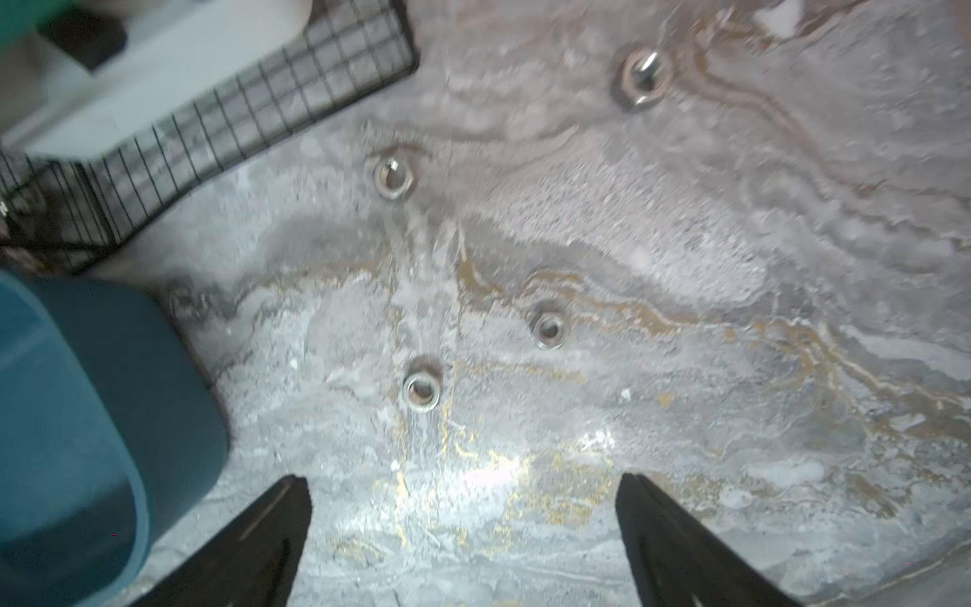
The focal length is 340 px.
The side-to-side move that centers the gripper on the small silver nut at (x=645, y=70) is 9.3 cm to the right.
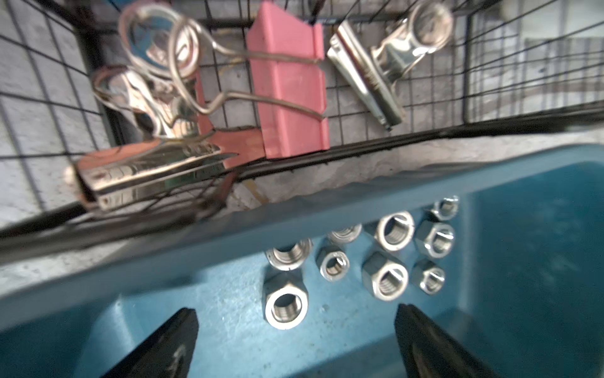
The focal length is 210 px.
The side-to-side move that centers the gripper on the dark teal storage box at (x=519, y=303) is 12.7 cm to the right.
